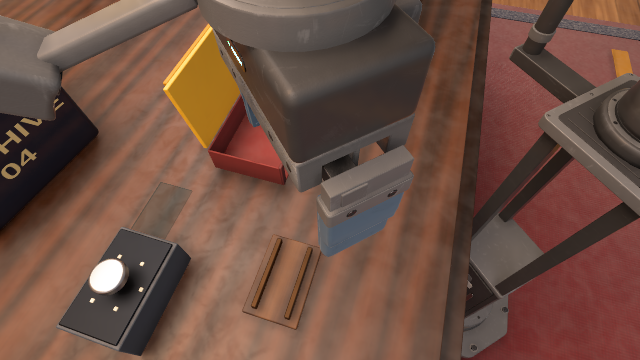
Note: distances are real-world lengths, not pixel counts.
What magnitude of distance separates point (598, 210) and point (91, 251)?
1.699m

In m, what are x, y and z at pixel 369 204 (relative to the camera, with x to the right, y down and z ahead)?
(0.021, 0.010, 0.146)

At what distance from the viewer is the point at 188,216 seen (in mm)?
567

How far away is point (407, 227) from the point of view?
1.812 feet

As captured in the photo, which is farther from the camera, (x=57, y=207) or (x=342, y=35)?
(x=57, y=207)

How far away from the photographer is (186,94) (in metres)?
0.510

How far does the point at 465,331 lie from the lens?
45.25 inches

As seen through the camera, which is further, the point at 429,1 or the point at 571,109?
the point at 429,1

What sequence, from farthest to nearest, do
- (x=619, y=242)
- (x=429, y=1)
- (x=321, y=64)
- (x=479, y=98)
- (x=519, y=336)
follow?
(x=619, y=242) > (x=519, y=336) > (x=429, y=1) > (x=479, y=98) > (x=321, y=64)

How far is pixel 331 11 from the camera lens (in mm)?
97

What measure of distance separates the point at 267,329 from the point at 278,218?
16.6cm

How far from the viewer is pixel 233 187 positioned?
1.952ft

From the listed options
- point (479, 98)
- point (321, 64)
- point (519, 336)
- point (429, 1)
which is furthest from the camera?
point (519, 336)

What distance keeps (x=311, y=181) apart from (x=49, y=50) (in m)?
0.097

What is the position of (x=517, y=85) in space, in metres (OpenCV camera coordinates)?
(1.000, -0.478, 1.774)

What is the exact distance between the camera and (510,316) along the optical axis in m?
1.194

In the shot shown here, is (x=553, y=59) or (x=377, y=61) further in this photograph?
(x=553, y=59)

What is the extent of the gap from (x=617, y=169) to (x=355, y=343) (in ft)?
1.338

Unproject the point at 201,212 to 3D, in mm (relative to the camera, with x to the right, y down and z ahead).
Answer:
(-193, 53, 571)

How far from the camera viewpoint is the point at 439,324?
0.476 meters

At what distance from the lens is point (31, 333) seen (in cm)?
47.7

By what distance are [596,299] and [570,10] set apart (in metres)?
1.805

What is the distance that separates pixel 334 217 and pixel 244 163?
1.493ft
